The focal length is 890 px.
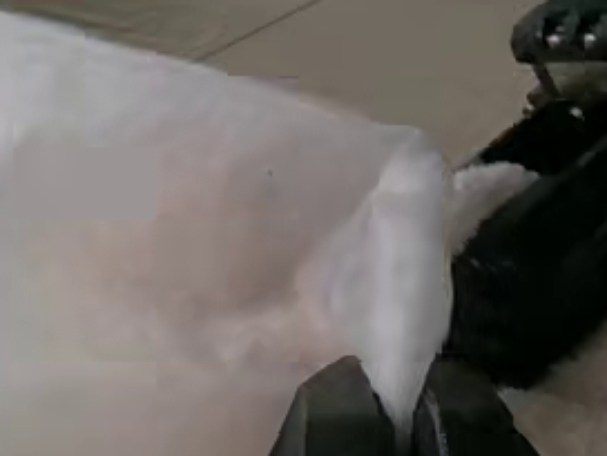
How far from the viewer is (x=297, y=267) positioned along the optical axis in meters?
0.120

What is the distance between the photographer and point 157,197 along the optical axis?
0.412ft

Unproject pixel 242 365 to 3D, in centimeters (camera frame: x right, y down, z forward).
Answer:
(-0.8, 1.9, 12.1)

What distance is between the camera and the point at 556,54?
0.161 metres

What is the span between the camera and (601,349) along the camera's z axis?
132 millimetres

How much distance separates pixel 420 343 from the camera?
8.5 centimetres

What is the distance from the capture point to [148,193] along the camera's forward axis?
0.413 feet

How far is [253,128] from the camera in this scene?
4.93 inches

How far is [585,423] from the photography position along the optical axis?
0.124 metres

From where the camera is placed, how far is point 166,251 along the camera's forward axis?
0.124 m
